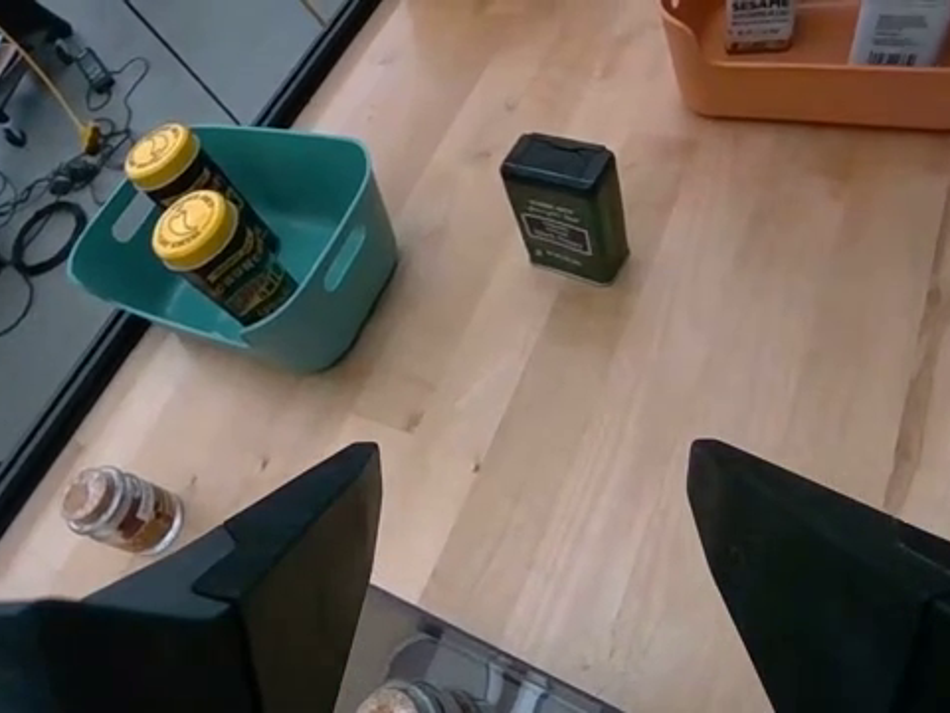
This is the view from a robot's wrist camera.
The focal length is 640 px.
gap fingertips the teal plastic tray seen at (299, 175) ... 39 centimetres
sideways offset of the small jar seen at (119, 511) from fingertips ... Left by 21 centimetres
TCP to the small jar seen at (119, 511) along tool axis ... 21 centimetres
